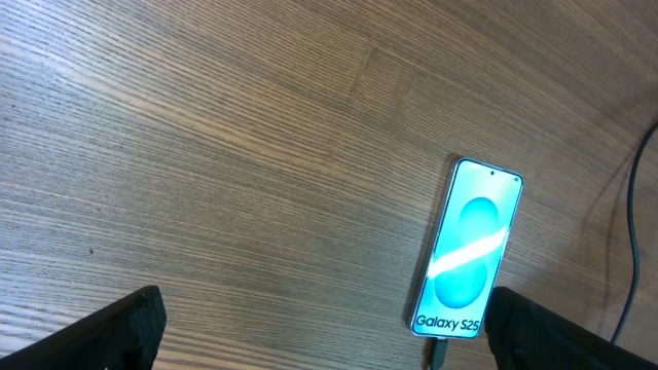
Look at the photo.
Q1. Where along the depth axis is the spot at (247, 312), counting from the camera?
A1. 22.7 centimeters

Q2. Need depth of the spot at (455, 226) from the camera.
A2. 26.3 centimeters

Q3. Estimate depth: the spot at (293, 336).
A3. 24.0 centimeters

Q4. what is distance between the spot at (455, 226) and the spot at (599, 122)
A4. 18.5 centimeters

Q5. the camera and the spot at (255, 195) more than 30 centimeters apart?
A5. No

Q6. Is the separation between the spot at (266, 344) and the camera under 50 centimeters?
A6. Yes

